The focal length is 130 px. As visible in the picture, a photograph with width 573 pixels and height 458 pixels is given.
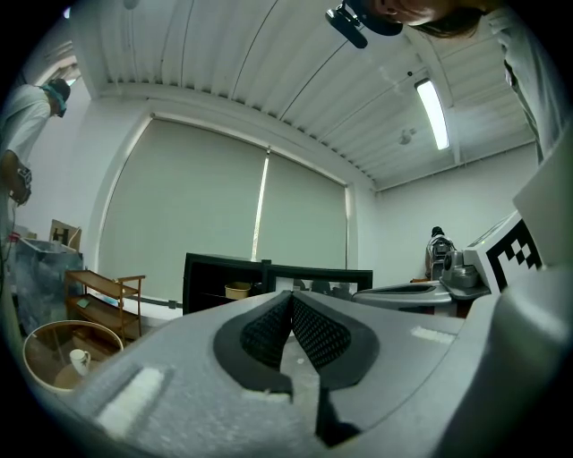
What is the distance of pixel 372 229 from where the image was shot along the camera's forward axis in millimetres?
2679

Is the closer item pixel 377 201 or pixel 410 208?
pixel 410 208

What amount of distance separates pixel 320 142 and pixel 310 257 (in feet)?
6.082

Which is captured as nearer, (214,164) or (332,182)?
(214,164)

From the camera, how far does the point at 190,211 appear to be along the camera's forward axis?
47.72 inches

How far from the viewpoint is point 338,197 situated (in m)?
2.488

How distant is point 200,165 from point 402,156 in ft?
10.310

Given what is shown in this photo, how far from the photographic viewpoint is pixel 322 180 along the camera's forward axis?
7.563 feet

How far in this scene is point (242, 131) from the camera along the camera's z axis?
1.486m

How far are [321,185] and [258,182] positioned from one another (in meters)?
1.164

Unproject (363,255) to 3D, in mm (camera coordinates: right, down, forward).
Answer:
(1464, 527, 2384)

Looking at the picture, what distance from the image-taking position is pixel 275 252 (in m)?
1.669

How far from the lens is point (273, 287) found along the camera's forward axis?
47.0 cm

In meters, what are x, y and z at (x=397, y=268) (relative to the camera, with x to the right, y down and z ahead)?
(2.347, 0.871, 2.358)

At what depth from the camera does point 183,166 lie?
1.198 m

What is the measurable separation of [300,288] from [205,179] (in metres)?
1.495

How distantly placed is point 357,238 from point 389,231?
1.070 metres

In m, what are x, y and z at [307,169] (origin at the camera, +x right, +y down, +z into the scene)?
(0.325, -0.983, 2.138)

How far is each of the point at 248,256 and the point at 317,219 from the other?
3.933 feet

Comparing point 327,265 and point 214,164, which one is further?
point 327,265

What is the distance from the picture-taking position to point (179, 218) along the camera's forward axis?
3.770ft

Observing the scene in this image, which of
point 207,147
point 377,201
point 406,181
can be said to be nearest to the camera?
point 207,147

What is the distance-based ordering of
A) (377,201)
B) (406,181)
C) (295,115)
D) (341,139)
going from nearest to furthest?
1. (295,115)
2. (341,139)
3. (406,181)
4. (377,201)
